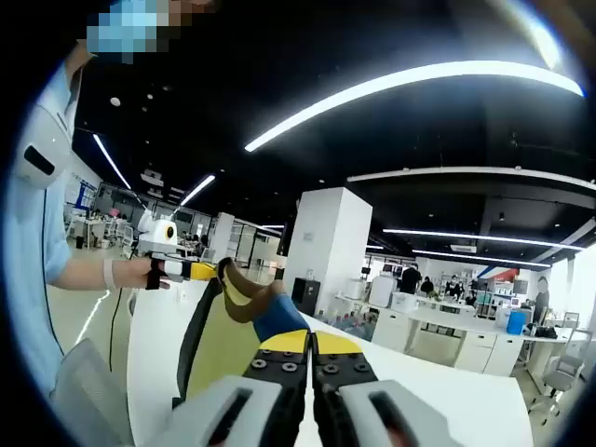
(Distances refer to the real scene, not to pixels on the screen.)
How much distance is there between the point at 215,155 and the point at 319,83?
2.479 meters

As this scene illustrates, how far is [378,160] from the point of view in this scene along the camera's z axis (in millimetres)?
2607

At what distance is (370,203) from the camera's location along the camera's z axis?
399.0 centimetres

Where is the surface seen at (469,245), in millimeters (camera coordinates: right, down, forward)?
(5064, 217, 4595)

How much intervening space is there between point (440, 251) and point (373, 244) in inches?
89.41

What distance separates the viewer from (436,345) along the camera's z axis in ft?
9.180

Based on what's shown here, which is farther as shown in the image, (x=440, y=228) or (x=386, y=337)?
(x=440, y=228)

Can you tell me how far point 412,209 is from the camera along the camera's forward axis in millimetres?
3756

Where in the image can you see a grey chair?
(79,396)

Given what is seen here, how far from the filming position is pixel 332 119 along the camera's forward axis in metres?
2.039

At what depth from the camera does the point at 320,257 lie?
3.079 metres

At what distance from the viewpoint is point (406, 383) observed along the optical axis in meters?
0.542

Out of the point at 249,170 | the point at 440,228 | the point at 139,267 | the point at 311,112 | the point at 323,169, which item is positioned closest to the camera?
the point at 139,267

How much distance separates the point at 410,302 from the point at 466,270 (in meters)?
4.438

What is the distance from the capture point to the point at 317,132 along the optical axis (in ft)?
7.605

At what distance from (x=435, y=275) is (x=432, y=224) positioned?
203.4cm

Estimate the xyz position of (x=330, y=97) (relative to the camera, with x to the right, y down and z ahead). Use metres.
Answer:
(0.194, -1.209, 1.359)

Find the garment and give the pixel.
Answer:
[223,326]

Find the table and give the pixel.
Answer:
(438,396)
